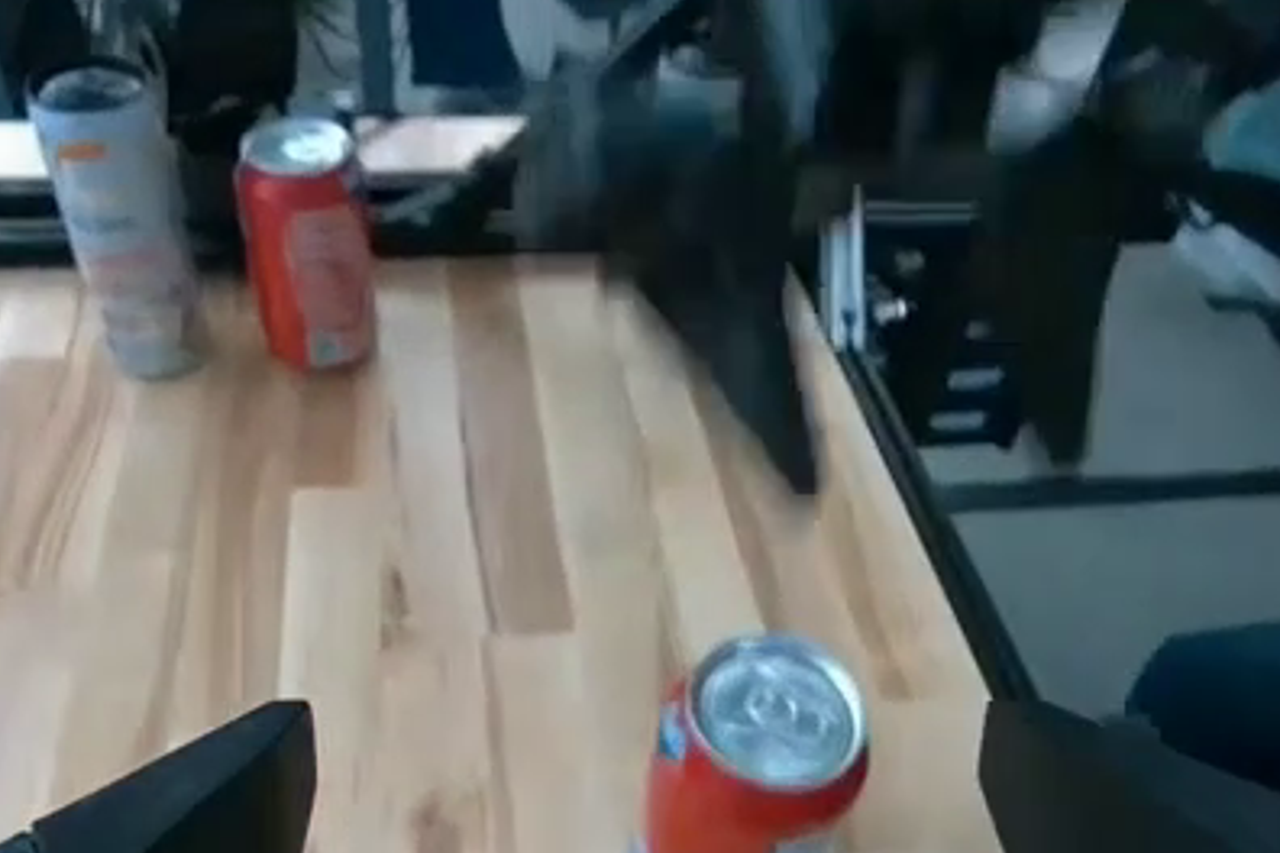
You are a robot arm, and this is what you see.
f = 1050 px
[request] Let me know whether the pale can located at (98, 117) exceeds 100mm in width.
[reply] no
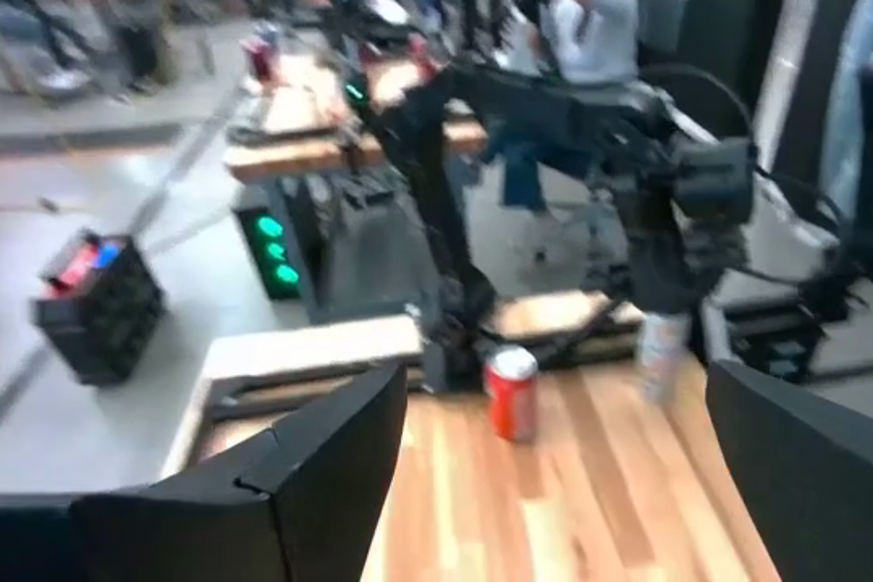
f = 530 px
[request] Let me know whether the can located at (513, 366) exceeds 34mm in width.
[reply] yes
